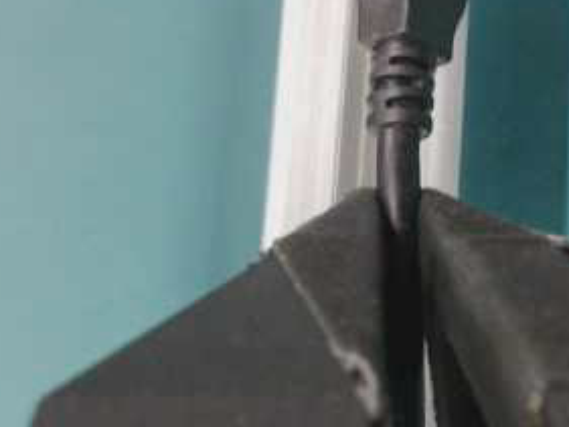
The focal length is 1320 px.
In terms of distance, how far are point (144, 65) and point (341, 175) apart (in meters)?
0.051

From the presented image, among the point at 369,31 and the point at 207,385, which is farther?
the point at 369,31

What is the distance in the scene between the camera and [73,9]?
9.39 inches

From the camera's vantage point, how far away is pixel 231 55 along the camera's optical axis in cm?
23.6

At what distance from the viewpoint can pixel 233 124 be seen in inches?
9.16

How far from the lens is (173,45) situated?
9.31 inches

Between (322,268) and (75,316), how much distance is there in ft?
0.394

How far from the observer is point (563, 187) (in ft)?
0.751

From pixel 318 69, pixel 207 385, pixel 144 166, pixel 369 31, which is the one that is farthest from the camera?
pixel 144 166

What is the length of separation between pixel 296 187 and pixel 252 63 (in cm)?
4.1

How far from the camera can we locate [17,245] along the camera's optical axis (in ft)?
0.751

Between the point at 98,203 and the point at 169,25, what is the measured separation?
35 mm

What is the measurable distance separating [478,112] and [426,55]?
0.252 feet

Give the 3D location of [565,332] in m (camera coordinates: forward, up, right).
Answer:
(0.091, -0.008, 0.020)

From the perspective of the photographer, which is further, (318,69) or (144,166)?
(144,166)

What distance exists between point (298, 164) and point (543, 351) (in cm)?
11.7

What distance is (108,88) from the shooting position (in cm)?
23.5

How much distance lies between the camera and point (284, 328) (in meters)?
0.094

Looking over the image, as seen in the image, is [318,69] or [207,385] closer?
[207,385]

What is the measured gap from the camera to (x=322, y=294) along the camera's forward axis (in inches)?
4.07

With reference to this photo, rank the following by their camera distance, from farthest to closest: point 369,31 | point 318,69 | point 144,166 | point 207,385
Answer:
point 144,166
point 318,69
point 369,31
point 207,385

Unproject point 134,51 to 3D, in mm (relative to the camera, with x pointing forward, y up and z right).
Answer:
(236, 29, -27)

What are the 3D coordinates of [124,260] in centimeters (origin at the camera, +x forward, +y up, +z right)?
(22.8, -0.8, -2.8)
